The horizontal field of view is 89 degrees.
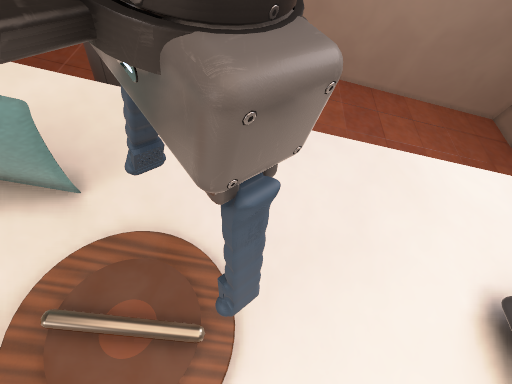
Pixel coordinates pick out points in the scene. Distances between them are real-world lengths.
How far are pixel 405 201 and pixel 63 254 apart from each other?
0.56 meters

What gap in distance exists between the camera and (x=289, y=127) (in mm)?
78

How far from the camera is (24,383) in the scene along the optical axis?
0.794ft

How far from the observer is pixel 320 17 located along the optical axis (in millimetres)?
1782

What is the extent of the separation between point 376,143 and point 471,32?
0.99 meters

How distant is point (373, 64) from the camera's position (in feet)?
6.63

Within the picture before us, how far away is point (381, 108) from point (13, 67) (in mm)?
2162

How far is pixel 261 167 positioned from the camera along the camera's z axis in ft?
0.29

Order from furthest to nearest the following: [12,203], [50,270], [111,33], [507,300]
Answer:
[507,300] → [12,203] → [50,270] → [111,33]

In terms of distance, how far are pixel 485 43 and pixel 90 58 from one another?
2453 mm

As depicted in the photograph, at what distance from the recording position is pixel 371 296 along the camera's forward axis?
383mm

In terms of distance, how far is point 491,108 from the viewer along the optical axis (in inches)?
89.09

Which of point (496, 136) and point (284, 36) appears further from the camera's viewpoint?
point (496, 136)

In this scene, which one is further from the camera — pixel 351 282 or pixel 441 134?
pixel 441 134

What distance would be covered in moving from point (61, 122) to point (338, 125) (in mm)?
1680

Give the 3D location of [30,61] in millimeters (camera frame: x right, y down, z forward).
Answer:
(-1289, -746, 1501)

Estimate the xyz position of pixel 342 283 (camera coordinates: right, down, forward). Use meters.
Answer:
(0.126, 0.134, 0.383)

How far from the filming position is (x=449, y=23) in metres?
1.76

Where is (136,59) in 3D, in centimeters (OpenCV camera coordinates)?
(-2.9, -3.2, 6.4)

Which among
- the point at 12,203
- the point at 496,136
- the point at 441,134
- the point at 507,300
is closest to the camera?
the point at 12,203

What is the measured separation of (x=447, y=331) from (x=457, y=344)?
0.73 inches

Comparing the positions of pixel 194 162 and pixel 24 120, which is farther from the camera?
pixel 24 120

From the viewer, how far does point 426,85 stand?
213.2 centimetres
